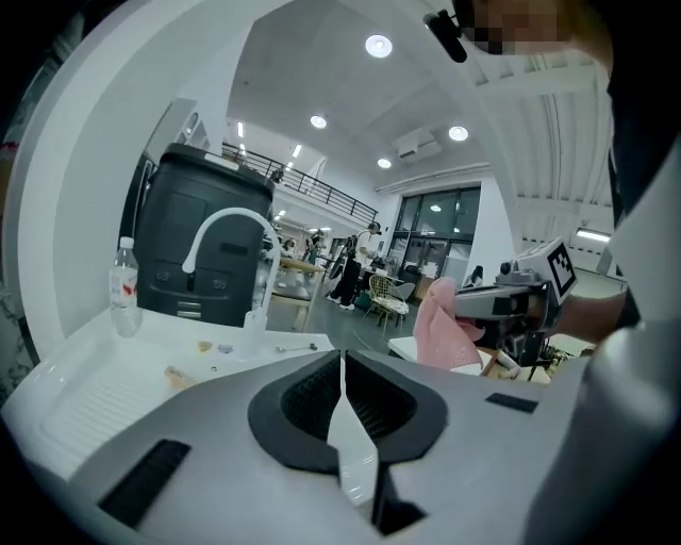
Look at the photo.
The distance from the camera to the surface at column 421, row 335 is 201 mm.
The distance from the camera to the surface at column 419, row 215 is 5684 mm.
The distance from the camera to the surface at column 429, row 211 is 5334 mm.
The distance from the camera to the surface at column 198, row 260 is 499 mm.
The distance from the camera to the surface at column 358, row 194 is 6317 mm.
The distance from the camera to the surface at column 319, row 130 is 4194 mm.
